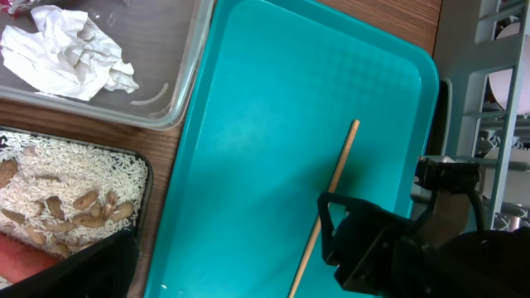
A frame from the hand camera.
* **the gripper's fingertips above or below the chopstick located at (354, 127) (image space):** below
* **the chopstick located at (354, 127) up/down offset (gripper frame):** 5.1cm down
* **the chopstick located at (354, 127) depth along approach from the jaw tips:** 24.3cm
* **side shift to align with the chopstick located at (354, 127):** 11.0cm right
